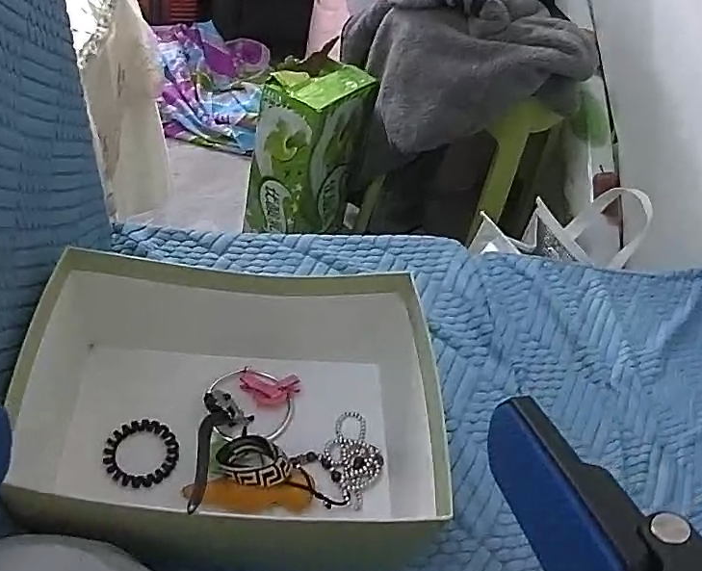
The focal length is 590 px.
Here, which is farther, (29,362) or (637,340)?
(637,340)

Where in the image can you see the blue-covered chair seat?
[593,361]

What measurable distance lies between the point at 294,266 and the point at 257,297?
0.485 ft

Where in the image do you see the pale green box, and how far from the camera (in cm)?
(227,530), 27.5 cm

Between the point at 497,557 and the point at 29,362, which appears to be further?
the point at 497,557

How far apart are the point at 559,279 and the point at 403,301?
0.856ft

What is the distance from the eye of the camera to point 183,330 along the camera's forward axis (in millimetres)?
422

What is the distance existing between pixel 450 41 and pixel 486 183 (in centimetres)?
22.7

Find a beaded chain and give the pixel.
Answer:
(357,457)

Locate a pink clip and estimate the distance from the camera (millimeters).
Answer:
(271, 385), 434 millimeters

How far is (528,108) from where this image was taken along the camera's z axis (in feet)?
2.66

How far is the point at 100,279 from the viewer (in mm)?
378

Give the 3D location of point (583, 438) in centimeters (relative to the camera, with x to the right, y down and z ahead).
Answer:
(19.9, 13.0, 46.3)

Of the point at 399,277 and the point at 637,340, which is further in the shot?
the point at 637,340

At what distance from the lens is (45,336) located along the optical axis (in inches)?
13.11

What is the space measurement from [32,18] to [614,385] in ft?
1.83

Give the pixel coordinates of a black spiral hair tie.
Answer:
(143, 453)

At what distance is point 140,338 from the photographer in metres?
0.43

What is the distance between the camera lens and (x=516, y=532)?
39.3 centimetres

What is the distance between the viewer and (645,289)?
62.3cm

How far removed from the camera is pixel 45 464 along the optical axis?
33.1 centimetres

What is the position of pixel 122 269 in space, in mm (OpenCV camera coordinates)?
(-150, -10, 370)

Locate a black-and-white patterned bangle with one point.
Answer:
[253,457]
